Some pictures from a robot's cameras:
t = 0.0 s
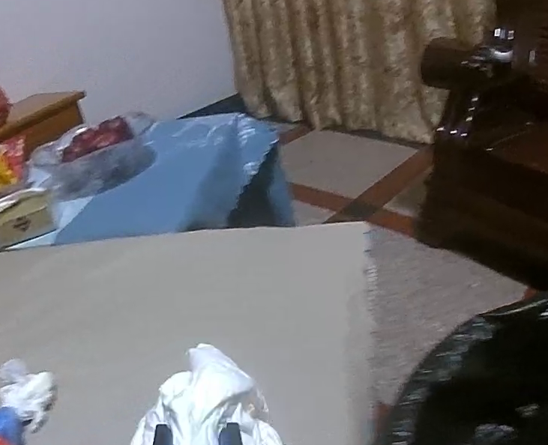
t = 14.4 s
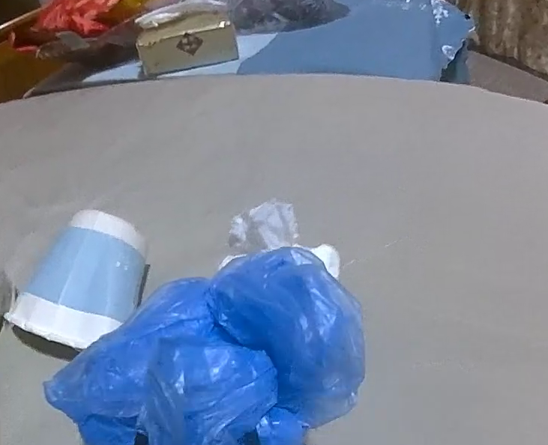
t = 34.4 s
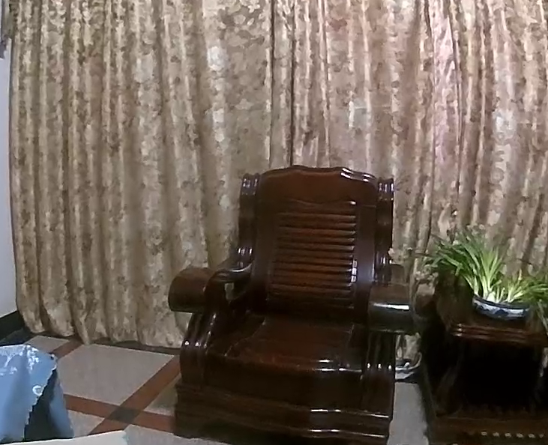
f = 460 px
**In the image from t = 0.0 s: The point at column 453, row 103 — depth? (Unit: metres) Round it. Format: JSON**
{"value_m": 1.3}

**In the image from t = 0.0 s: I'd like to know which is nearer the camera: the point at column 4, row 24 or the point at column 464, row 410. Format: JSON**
{"value": "point at column 464, row 410"}

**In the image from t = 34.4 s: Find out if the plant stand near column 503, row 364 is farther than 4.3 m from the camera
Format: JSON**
{"value": false}

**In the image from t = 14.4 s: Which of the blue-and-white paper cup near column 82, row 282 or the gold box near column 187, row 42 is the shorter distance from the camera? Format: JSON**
{"value": "blue-and-white paper cup"}

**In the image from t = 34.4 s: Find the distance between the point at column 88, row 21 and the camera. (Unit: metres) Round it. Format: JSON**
{"value_m": 2.4}

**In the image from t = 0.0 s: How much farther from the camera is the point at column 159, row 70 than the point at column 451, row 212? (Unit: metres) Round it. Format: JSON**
{"value_m": 1.0}

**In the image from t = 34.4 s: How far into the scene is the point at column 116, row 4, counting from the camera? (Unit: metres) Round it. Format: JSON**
{"value_m": 2.4}

